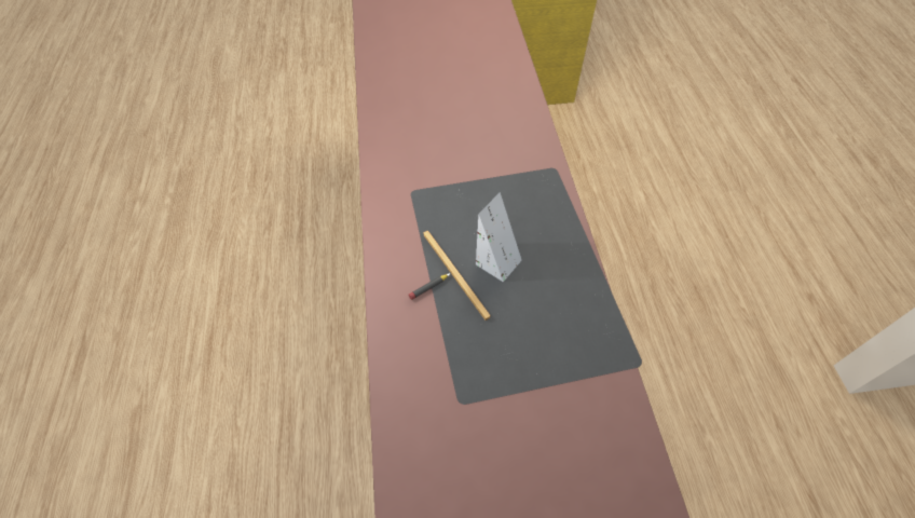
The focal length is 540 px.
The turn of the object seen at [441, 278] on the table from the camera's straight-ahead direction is 55°.
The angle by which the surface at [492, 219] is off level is 67°.
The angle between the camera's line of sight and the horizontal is 55°.
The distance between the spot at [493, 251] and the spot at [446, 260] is 12.7 centimetres.
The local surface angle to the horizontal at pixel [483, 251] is 90°.
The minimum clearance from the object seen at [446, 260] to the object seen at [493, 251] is 4.9 centimetres.
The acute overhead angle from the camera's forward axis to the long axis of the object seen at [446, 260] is 32°.
